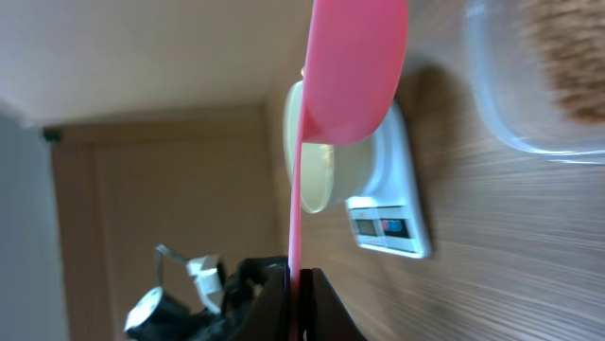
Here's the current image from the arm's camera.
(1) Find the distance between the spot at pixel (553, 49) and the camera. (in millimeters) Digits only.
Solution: 165
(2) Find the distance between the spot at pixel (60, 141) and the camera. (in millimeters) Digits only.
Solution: 1032
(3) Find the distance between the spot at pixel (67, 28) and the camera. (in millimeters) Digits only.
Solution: 603
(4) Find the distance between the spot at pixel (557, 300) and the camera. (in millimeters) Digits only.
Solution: 215
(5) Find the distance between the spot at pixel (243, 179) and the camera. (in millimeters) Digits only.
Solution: 1148
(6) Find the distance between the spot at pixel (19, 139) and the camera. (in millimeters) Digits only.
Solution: 1468
